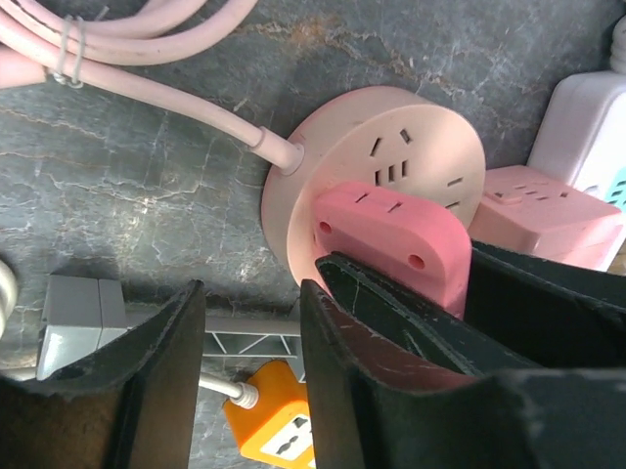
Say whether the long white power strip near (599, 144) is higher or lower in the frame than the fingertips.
higher

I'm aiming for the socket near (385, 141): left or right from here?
right

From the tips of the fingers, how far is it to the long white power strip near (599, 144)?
19.1 cm

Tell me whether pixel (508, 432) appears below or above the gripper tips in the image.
below

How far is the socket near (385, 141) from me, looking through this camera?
16.3 cm

